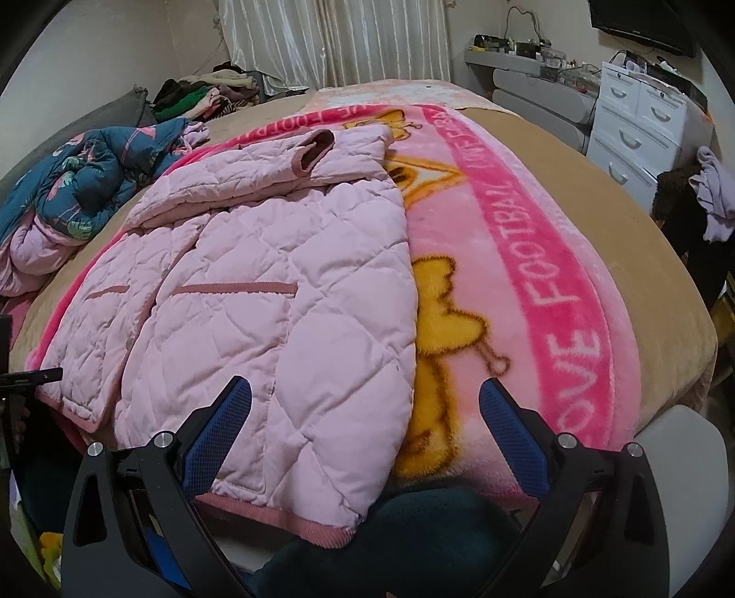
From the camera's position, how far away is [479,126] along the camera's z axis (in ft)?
1.776

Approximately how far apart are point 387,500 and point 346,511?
0.136ft

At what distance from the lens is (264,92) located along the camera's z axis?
204.3cm

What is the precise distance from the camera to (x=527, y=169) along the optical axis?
0.379 m

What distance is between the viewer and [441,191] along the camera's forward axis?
34.8 centimetres

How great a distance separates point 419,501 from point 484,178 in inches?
16.11

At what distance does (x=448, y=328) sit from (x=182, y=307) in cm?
23.5

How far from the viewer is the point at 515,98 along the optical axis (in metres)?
1.384

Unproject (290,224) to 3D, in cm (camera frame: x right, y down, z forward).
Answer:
(-8.1, -8.5, 29.2)

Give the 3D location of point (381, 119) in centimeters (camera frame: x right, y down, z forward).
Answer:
(4.3, -48.0, 62.9)

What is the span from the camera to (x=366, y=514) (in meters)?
0.121

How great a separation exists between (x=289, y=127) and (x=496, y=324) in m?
0.774

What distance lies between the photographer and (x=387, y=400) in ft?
0.493

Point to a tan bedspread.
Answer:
(642, 239)

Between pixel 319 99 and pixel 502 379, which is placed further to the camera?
pixel 319 99

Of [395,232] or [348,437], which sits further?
[395,232]

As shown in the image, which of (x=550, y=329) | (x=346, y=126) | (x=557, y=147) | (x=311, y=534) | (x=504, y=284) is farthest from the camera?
(x=346, y=126)

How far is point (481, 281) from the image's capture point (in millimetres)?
241

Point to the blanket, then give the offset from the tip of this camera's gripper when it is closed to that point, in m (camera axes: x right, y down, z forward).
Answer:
[528, 275], offset (0.156, -0.063, 0.109)

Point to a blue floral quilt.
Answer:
(92, 184)
